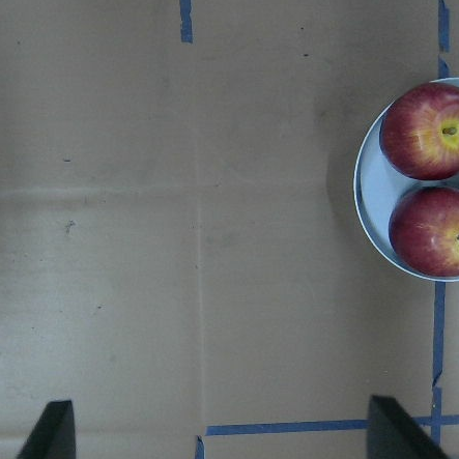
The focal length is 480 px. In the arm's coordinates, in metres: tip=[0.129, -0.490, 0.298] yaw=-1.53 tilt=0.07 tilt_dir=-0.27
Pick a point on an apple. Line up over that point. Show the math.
Apple: at (434, 126)
Going straight down, the gripper lands at: (191, 287)
Offset right in the picture ≈ 0.185 m
Offset up in the picture ≈ 0.131 m
Picture right, in the arm's axes = (cos(yaw), sin(yaw)) = (cos(-1.53), sin(-1.53)) = (0.041, -0.999)
Picture up, in the arm's axes = (-sin(yaw), cos(yaw)) = (0.999, 0.041)
Move = offset right × picture right + offset up × picture up = 0.185 × (0.041, -0.999) + 0.131 × (0.999, 0.041) = (0.138, -0.179) m
New position = tip + move = (0.129, -0.490) + (0.138, -0.179) = (0.267, -0.669) m
Length of the move = √(0.138² + (-0.179)²) = 0.226 m
Lined up before moving (within 0.02 m)? 0.226 ≥ 0.02, so no
